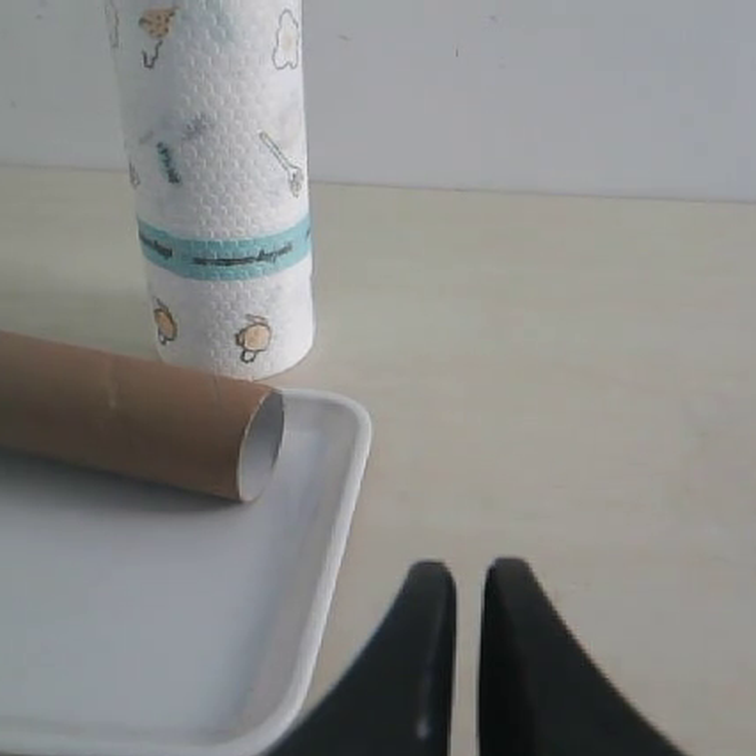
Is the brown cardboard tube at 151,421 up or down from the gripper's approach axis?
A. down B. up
A. down
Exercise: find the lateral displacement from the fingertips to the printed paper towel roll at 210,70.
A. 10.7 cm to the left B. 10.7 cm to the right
A. 10.7 cm to the left
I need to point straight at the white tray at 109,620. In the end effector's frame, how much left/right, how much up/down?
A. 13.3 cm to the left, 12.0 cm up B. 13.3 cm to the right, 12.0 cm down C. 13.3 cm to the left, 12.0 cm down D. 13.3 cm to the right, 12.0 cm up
C. 13.3 cm to the left, 12.0 cm down
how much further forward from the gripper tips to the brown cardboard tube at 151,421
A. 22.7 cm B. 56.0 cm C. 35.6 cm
A. 22.7 cm
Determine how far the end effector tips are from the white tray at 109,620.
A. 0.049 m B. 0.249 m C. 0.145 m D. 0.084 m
B. 0.249 m
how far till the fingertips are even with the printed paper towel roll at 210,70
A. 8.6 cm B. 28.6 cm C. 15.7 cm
B. 28.6 cm
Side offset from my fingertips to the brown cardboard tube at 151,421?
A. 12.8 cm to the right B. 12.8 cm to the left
B. 12.8 cm to the left
